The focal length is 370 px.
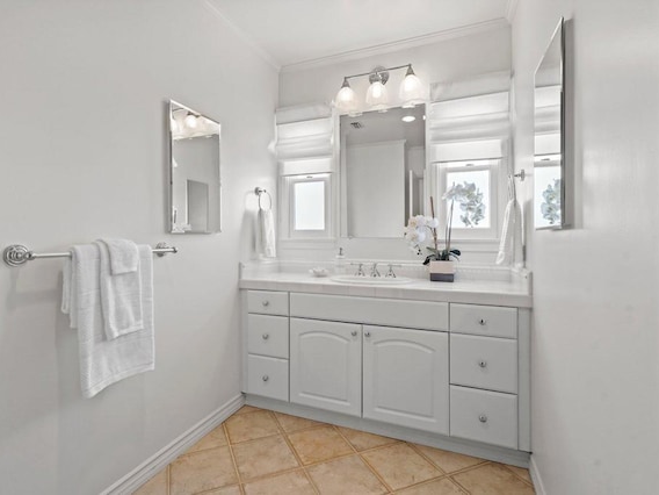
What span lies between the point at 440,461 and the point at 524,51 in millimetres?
2133

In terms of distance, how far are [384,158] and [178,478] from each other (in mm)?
2287

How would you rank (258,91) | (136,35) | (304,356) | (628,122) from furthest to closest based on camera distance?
(258,91) > (304,356) > (136,35) > (628,122)

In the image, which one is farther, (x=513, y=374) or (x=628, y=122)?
(x=513, y=374)

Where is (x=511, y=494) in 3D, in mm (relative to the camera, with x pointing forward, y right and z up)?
(1702, 816, -1112)

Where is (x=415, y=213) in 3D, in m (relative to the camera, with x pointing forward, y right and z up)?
(2.61, 0.60, 0.24)

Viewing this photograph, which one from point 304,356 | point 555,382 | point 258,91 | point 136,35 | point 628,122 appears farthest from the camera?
point 258,91

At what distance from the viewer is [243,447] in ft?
6.57

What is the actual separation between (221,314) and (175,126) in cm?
112

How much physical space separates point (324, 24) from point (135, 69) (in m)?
1.28

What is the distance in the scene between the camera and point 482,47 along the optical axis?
245 centimetres

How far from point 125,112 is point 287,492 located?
185 centimetres

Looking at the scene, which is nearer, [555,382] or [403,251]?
[555,382]

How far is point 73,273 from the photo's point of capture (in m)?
1.28

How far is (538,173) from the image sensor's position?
1472 mm

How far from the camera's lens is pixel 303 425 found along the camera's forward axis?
88.8 inches

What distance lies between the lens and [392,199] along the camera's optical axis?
2668 mm

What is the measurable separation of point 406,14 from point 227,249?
1833 millimetres

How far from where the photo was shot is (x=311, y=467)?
73.0 inches

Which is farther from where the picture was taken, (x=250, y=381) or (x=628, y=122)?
(x=250, y=381)

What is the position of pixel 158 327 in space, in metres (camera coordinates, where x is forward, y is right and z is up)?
(1.79, -0.85, -0.39)

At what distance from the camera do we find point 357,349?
215 centimetres

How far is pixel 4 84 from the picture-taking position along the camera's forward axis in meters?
1.13
